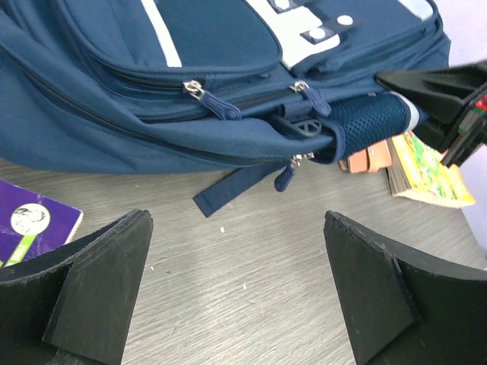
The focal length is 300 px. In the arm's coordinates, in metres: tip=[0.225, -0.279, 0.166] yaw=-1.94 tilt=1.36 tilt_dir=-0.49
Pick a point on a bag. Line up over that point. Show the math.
Bag: pixel (134, 87)
Going straight down, the gripper lands at: (158, 269)
Error right in the picture ≈ -0.056 m
Error up in the picture ≈ 0.090 m
Picture right, in the arm's axes = (cos(yaw), sin(yaw)) = (cos(-1.94), sin(-1.94)) = (-0.361, -0.933)
Picture up, in the arm's axes = (-sin(yaw), cos(yaw)) = (0.933, -0.361)
Move = error right × picture right + error up × picture up = -0.056 × (-0.361, -0.933) + 0.090 × (0.933, -0.361) = (0.104, 0.020) m
Goal = tip + move = (0.225, -0.279) + (0.104, 0.020) = (0.329, -0.259) m
Length of the move = √(0.104² + 0.020²) = 0.106 m
Lined up before the move (within 0.02 m)? 0.106 ≥ 0.02, so no
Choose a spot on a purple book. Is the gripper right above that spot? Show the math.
Purple book: pixel (38, 224)
Going straight down, the gripper lands at: (158, 269)
Error right in the picture ≈ -0.096 m
Error up in the picture ≈ 0.020 m
Picture right, in the arm's axes = (cos(yaw), sin(yaw)) = (cos(-1.94), sin(-1.94)) = (-0.361, -0.933)
Picture up, in the arm's axes = (-sin(yaw), cos(yaw)) = (0.933, -0.361)
Move = error right × picture right + error up × picture up = -0.096 × (-0.361, -0.933) + 0.020 × (0.933, -0.361) = (0.053, 0.082) m
Goal = tip + move = (0.225, -0.279) + (0.053, 0.082) = (0.278, -0.197) m
Length of the move = √(0.053² + 0.082²) = 0.098 m
Lined up (within 0.02 m)? 0.098 ≥ 0.02, so no
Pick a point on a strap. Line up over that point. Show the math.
Strap: pixel (242, 179)
Going straight down, the gripper lands at: (158, 269)
Error right in the picture ≈ 0.083 m
Error up in the picture ≈ 0.107 m
Picture right, in the arm's axes = (cos(yaw), sin(yaw)) = (cos(-1.94), sin(-1.94)) = (-0.361, -0.933)
Picture up, in the arm's axes = (-sin(yaw), cos(yaw)) = (0.933, -0.361)
Move = error right × picture right + error up × picture up = 0.083 × (-0.361, -0.933) + 0.107 × (0.933, -0.361) = (0.070, -0.116) m
Goal = tip + move = (0.225, -0.279) + (0.070, -0.116) = (0.295, -0.395) m
Length of the move = √(0.070² + (-0.116)²) = 0.135 m
Lined up before the move (within 0.02 m)? 0.135 ≥ 0.02, so no
